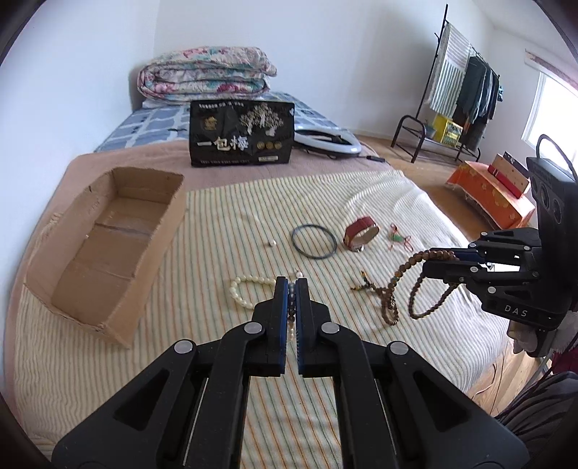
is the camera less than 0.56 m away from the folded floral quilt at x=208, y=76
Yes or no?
no
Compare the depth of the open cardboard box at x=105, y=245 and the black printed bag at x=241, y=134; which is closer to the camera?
the open cardboard box
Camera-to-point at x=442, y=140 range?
about 1.779 m
